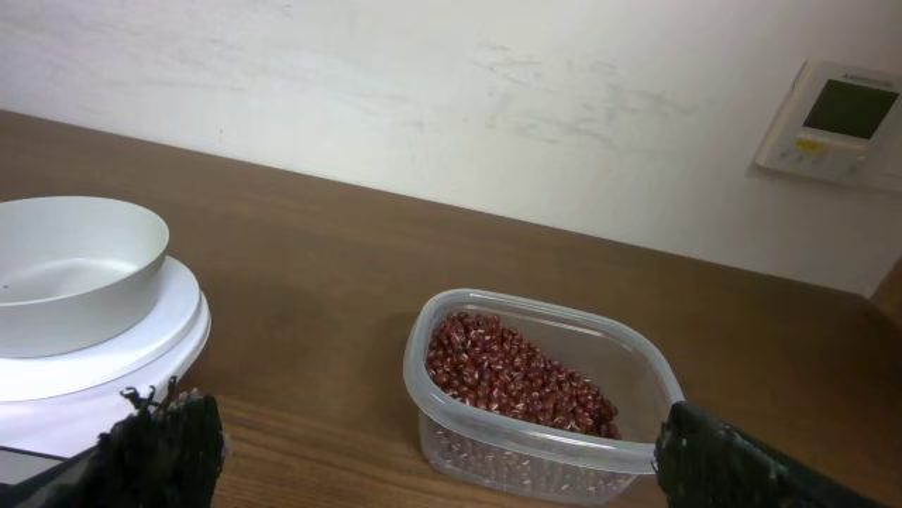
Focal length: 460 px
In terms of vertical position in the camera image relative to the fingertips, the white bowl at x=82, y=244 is further up.
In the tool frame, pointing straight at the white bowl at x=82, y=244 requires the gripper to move down.
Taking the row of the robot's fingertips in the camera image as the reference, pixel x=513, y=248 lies above it.
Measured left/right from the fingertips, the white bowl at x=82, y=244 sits 10.0 inches to the left.
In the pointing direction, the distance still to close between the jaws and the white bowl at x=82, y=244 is 8.4 inches.
